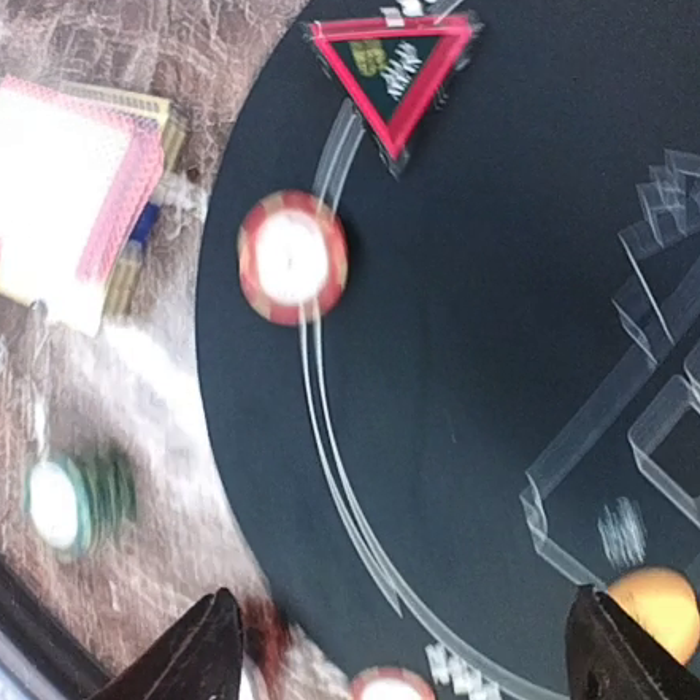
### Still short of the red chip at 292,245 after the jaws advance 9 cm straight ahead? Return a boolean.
true

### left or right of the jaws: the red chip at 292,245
left

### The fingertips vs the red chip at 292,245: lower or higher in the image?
lower

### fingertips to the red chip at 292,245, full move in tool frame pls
left: 4.0 cm, then up: 4.0 cm, then forward: 12.2 cm

